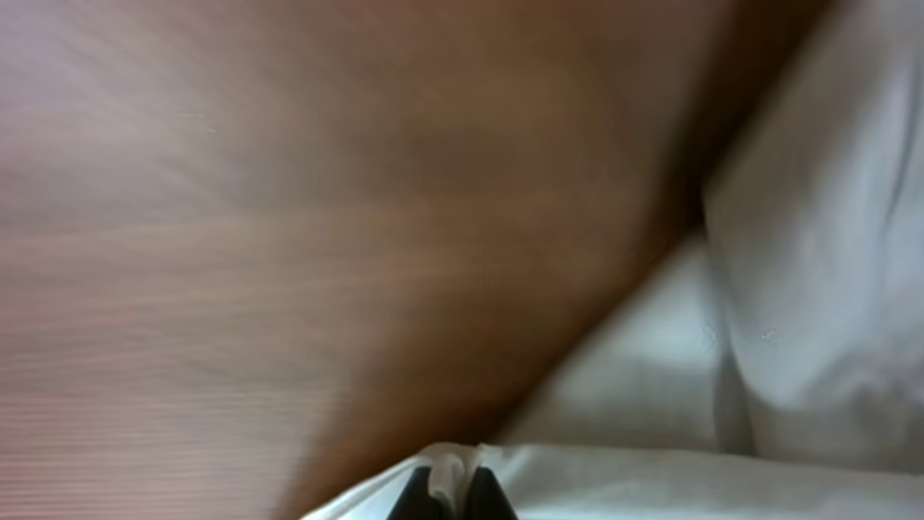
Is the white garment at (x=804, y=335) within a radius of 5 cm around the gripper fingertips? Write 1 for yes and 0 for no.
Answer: 0
